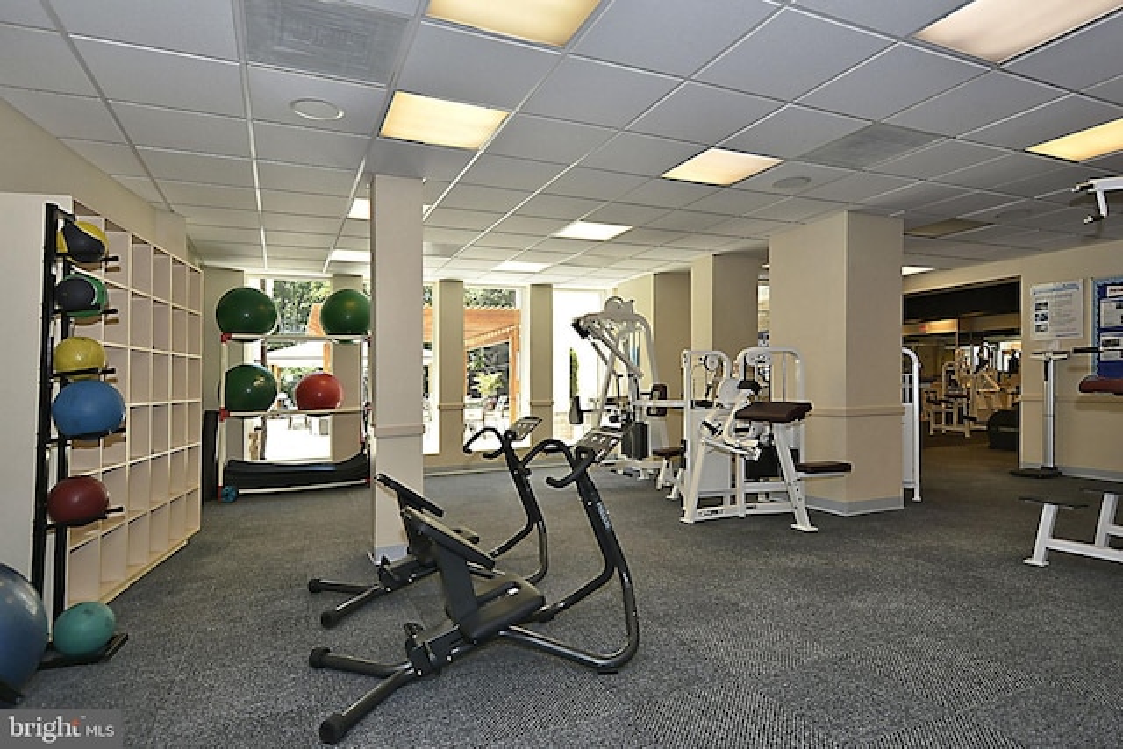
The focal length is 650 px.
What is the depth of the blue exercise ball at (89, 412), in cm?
290.4
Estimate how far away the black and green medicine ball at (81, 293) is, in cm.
297.9
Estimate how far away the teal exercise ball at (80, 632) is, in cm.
287.3
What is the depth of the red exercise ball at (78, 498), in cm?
291.8
